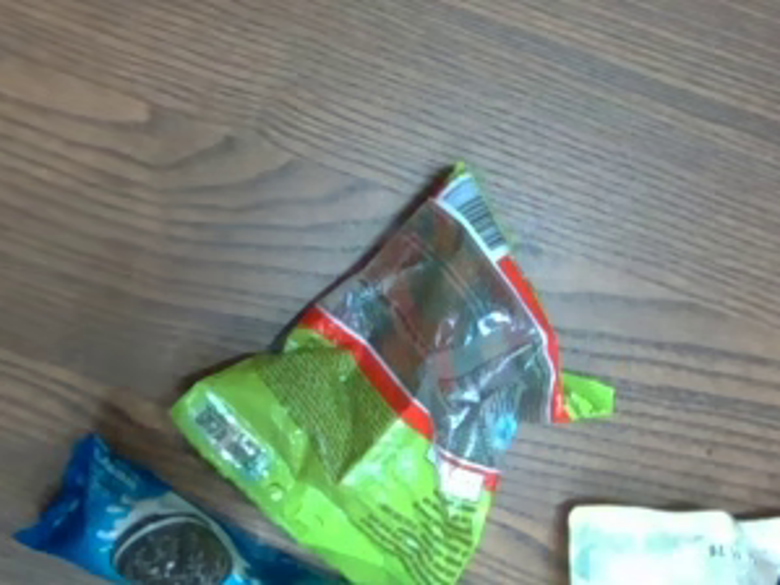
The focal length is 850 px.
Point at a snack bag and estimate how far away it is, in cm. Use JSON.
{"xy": [358, 421], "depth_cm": 34.2}
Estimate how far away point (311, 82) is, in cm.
37.9
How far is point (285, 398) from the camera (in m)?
0.34
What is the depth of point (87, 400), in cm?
37.3
